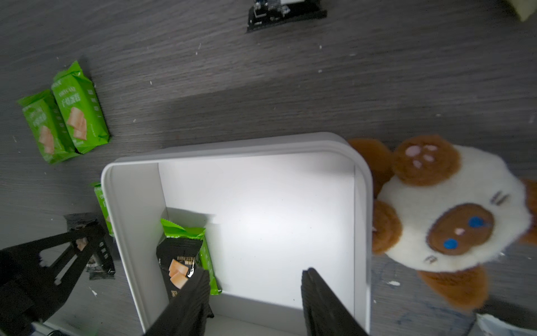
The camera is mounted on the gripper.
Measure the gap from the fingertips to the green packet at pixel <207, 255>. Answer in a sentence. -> The green packet at pixel <207, 255> sits 0.115 metres from the gripper's fingertips.
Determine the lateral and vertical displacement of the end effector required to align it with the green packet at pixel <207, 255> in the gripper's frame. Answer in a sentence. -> Aligning the claw with the green packet at pixel <207, 255> in the end effector's frame takes 0.055 metres left and 0.071 metres down.
